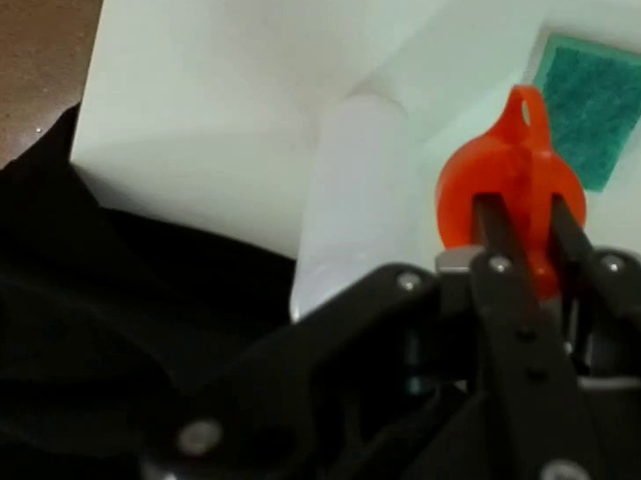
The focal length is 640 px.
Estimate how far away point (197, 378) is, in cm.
36.9
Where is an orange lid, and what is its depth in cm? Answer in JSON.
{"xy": [509, 164], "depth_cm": 16.7}
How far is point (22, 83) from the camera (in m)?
1.126
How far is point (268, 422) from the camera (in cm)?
8.7
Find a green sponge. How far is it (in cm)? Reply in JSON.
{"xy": [594, 78], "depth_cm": 34.8}
